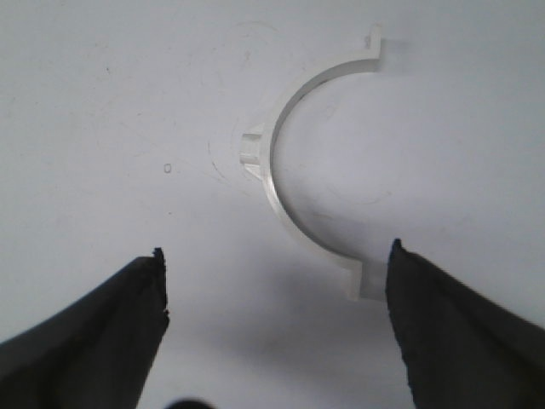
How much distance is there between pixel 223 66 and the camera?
264 millimetres

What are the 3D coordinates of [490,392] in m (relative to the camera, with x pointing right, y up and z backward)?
(0.037, -0.036, -0.072)

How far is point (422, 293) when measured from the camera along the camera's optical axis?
0.100 meters

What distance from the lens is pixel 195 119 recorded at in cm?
26.1

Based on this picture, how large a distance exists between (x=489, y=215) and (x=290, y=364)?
0.465ft

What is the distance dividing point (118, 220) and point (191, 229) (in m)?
0.046

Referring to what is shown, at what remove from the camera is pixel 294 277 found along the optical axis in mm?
245

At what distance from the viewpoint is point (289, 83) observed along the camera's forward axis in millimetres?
259

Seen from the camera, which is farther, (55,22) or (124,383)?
(55,22)

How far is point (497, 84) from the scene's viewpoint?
0.817 ft

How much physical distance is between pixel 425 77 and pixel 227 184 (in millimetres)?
135

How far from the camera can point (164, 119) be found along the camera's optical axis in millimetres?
262

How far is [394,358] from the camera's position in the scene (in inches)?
9.26

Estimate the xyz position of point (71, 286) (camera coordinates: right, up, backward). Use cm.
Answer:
(-12.2, -6.1, -25.4)

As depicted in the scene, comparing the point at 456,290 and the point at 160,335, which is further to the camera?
the point at 160,335

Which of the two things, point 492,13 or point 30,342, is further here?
point 492,13

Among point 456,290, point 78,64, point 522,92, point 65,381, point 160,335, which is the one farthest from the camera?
point 78,64

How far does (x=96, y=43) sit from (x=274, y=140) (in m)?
0.133

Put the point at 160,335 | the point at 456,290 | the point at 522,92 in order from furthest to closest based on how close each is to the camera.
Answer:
the point at 522,92 > the point at 160,335 > the point at 456,290

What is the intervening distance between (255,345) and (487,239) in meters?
0.146

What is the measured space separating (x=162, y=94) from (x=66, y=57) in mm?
69

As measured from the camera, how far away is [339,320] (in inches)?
9.45

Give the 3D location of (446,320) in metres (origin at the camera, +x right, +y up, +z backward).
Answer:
(0.036, -0.028, -0.088)
